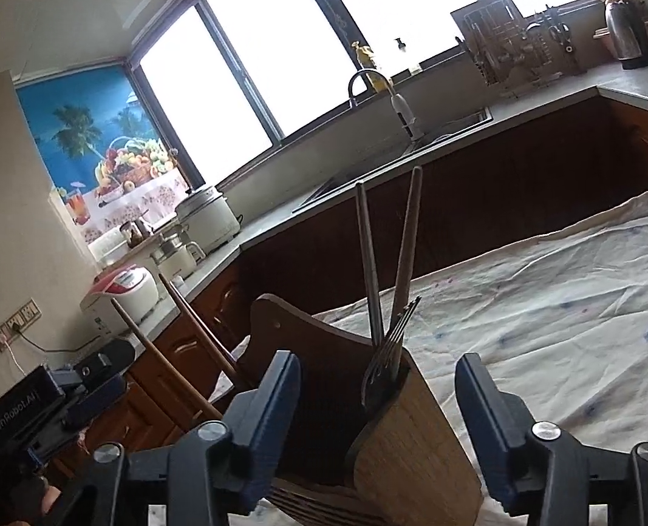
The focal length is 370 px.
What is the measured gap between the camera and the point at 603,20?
90.0cm

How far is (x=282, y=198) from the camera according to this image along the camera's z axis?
1960 mm

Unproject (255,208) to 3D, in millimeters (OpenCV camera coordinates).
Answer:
(-388, -304, 2061)

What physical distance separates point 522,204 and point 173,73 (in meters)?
2.016

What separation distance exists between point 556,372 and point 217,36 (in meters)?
2.116

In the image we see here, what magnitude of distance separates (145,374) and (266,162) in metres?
1.244

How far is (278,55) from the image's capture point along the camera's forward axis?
1678mm

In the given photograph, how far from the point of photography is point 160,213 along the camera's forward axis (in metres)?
1.927

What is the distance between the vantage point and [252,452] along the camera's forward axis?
0.257ft

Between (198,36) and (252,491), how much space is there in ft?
7.413

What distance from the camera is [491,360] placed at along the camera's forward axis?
289 mm

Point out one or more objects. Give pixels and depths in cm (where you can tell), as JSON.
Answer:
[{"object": "wooden chopsticks", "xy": [195, 326]}, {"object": "holder", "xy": [413, 472], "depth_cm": 14.3}, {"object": "metal fork", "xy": [386, 357], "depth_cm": 14.5}]

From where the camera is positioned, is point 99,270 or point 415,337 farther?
point 99,270

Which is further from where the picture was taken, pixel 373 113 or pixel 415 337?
pixel 373 113

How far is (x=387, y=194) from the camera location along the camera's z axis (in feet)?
3.757

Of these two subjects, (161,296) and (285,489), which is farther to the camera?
(161,296)

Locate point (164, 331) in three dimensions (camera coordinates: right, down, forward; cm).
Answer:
(-52.3, 22.0, 112.7)

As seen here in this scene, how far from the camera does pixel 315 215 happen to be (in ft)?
4.352
